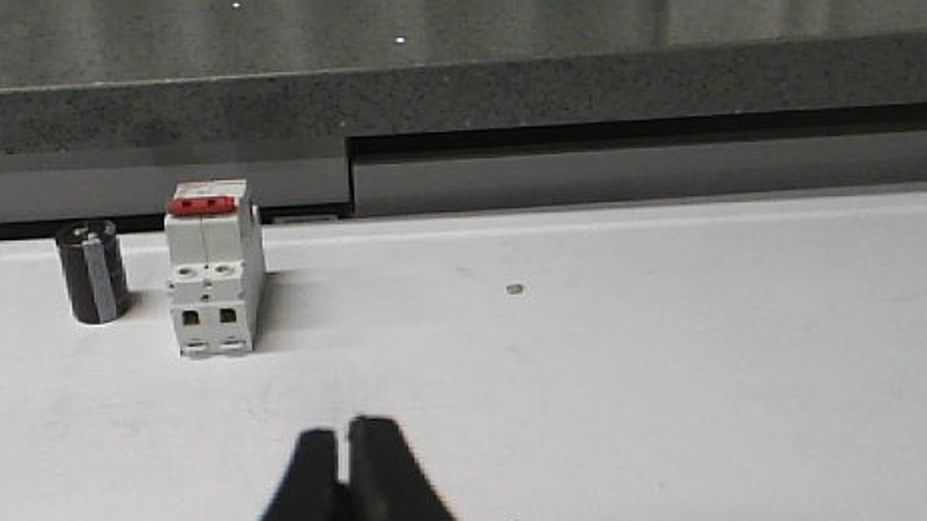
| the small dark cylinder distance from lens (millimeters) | 483 |
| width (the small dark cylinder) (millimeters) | 27 |
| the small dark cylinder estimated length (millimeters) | 51 |
